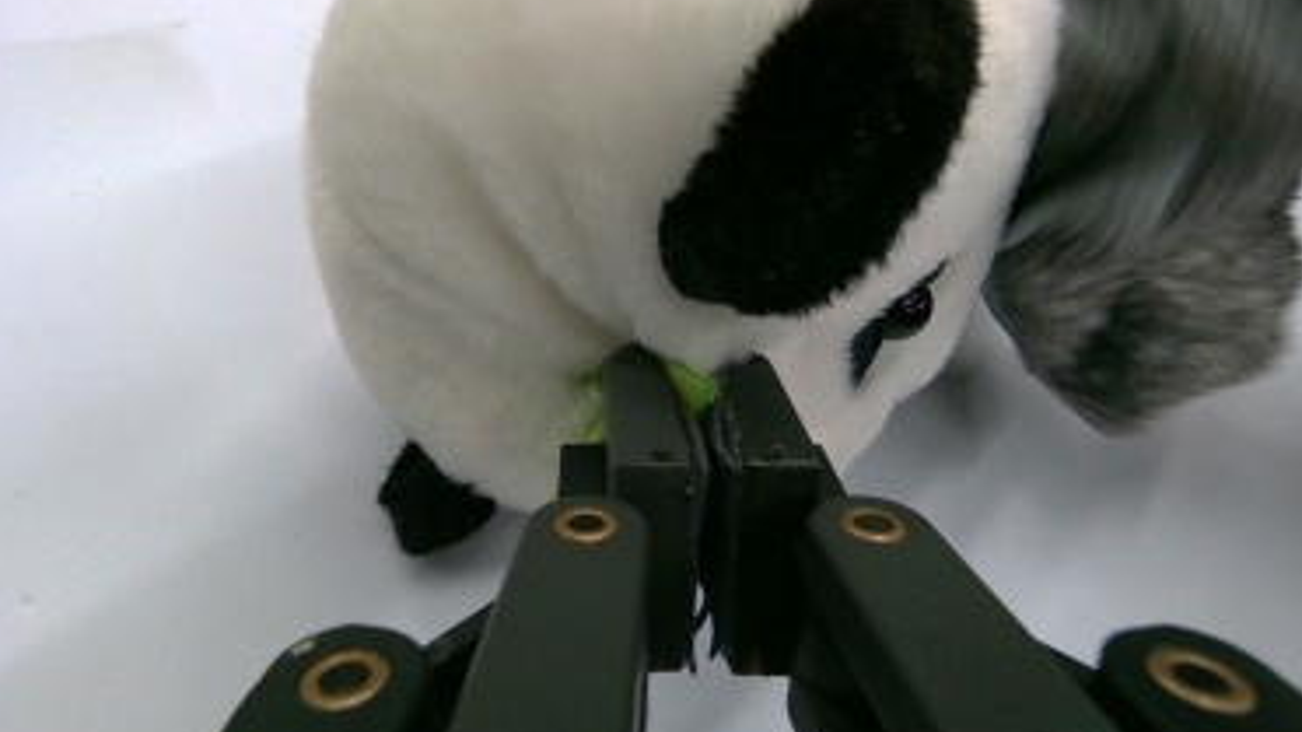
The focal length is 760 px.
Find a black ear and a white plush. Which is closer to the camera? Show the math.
Black ear: at (439, 509), depth ≈ 15.7 cm
White plush: at (530, 64), depth ≈ 10.2 cm
Compare the depths: 10.2 < 15.7
Answer: white plush
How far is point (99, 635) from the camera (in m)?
0.131
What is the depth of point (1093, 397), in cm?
18.8
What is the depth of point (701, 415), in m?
0.097
